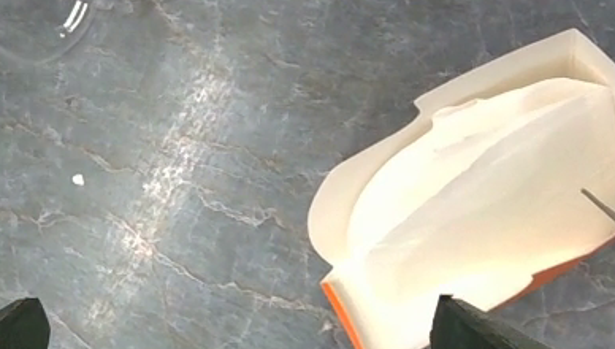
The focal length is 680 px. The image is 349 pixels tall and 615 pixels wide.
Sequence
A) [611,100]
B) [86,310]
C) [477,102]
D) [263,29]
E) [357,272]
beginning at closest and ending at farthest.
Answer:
1. [611,100]
2. [477,102]
3. [357,272]
4. [263,29]
5. [86,310]

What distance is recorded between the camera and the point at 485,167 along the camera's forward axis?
23.6 centimetres

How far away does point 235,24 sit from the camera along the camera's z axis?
352mm

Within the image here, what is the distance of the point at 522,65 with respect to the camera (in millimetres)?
210

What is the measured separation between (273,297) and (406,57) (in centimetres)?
13.6

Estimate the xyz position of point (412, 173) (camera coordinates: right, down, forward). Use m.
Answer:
(0.037, 0.000, 0.247)

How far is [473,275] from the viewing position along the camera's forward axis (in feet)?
0.793

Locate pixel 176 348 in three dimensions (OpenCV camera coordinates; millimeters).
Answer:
(-72, 95, 364)

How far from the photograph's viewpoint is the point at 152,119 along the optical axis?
363 millimetres

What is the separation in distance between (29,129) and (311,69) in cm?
16.4

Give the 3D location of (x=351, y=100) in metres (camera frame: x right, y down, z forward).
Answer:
(0.020, -0.035, 0.341)

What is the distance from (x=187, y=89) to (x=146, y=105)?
0.082 feet

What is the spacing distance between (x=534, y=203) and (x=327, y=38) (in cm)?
15.0

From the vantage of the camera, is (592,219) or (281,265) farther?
(281,265)

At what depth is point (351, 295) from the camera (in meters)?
0.333

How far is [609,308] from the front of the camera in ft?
1.050

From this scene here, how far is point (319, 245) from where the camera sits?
1.036 feet

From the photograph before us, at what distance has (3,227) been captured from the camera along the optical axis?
1.258 feet

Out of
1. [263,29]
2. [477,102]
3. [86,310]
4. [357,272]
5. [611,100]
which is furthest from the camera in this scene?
[86,310]

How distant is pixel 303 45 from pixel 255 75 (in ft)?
0.092

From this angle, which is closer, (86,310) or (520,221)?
(520,221)

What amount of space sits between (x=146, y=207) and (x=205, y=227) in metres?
0.035

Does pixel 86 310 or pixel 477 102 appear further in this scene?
pixel 86 310
